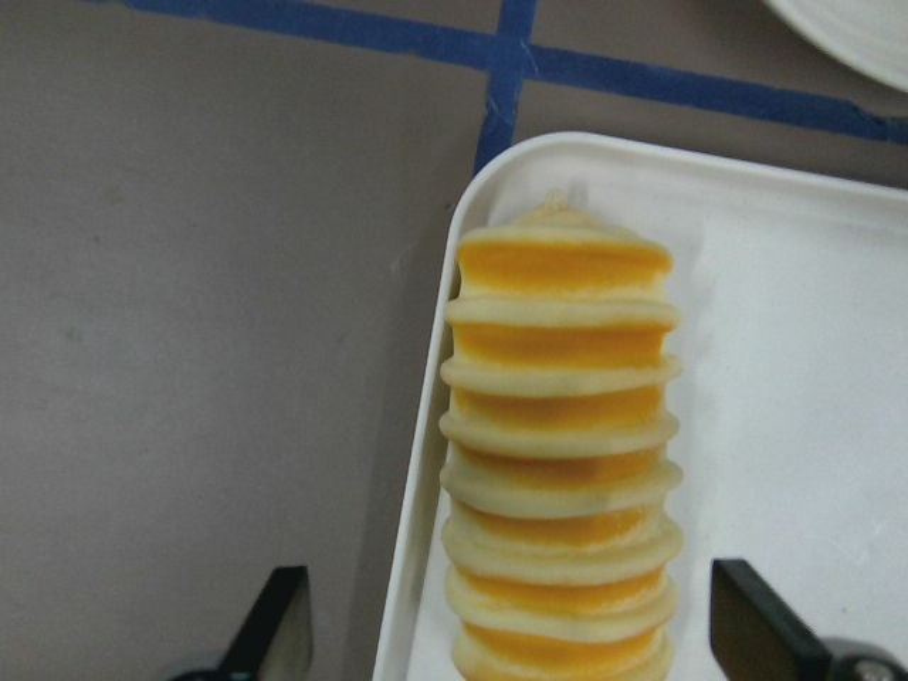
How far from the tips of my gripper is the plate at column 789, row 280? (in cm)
approximately 12.5 centimeters
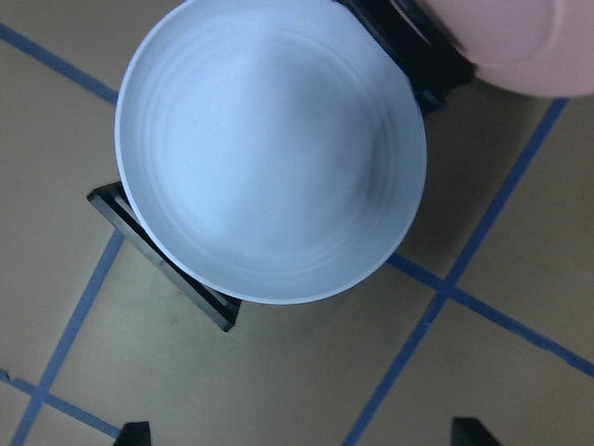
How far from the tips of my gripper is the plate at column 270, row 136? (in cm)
approximately 22.0 centimeters
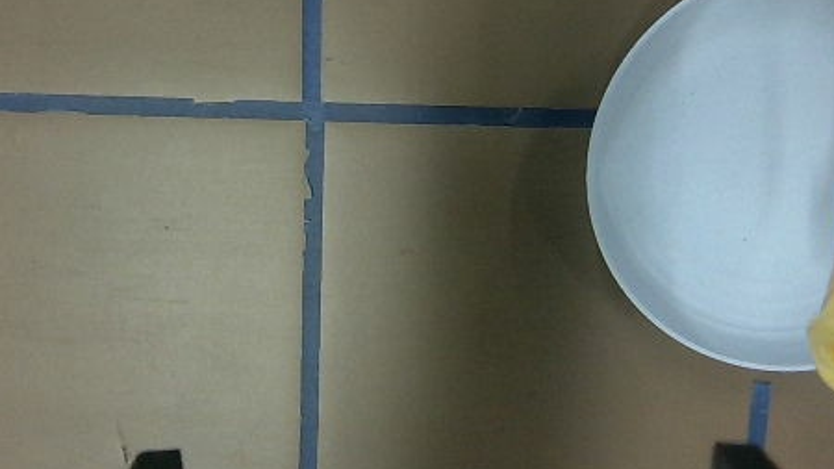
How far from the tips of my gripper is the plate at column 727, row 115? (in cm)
approximately 32.9 centimeters
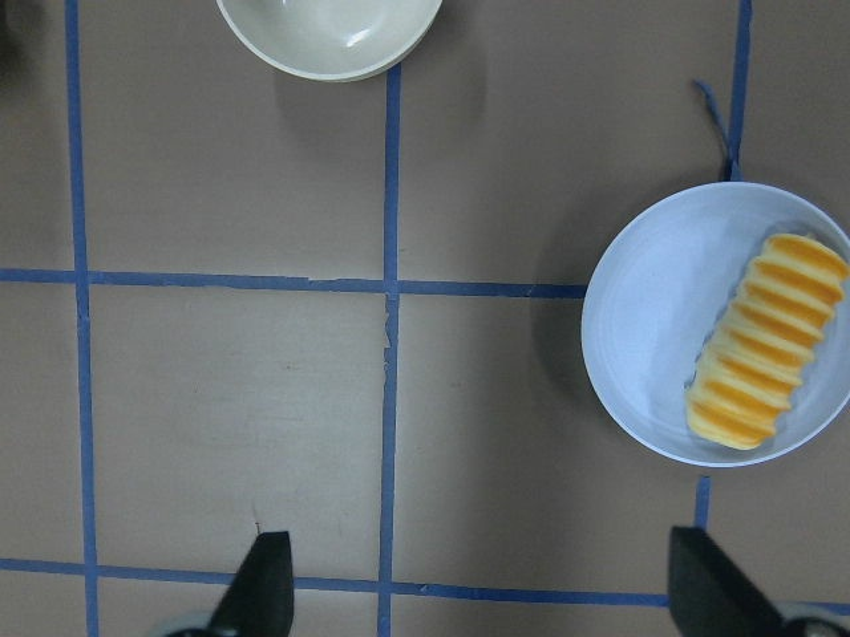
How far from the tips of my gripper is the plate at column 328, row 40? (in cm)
approximately 38.4 centimeters
